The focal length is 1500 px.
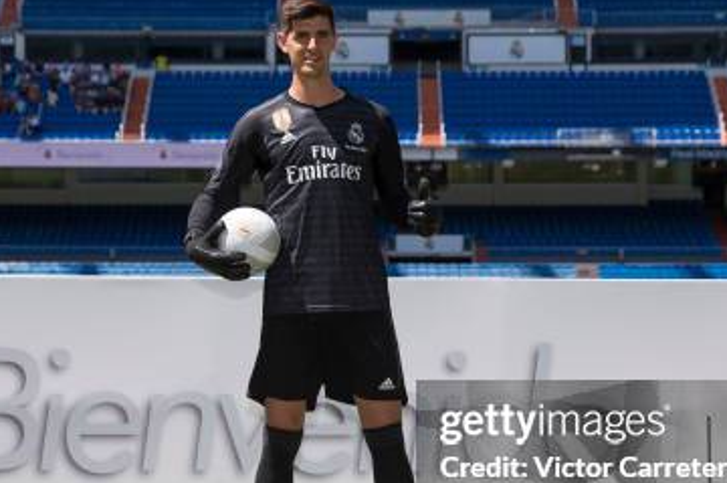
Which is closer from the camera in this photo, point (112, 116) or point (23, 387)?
point (23, 387)

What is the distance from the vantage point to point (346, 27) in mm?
34935

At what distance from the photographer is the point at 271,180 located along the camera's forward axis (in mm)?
4899

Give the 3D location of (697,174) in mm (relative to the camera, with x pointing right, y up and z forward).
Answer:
(7485, 1485, 34066)

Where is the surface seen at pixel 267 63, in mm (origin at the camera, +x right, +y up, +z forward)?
(-2223, 4107, 34860)

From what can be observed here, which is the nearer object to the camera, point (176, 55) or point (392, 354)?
point (392, 354)

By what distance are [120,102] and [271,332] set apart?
28.7 metres

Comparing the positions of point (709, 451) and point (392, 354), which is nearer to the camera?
point (392, 354)

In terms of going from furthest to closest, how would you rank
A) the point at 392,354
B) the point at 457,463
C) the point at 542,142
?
the point at 542,142
the point at 457,463
the point at 392,354

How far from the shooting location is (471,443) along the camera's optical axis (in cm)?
707

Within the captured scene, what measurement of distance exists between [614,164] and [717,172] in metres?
2.32

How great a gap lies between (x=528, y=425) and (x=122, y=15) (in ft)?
96.9

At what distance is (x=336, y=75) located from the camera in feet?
111

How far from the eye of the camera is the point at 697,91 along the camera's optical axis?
33.4 meters

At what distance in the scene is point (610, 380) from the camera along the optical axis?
23.4 ft

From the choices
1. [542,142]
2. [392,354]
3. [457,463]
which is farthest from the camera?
[542,142]

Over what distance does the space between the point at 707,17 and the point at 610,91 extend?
3.54 meters

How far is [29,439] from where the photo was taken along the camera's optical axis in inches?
279

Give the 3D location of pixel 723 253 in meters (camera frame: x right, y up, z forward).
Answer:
(6.77, -0.23, 28.54)

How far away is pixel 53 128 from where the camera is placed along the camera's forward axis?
31.8 metres

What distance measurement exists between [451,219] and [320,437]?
25512mm

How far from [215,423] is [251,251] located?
8.54 ft

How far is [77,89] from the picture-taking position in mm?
33135
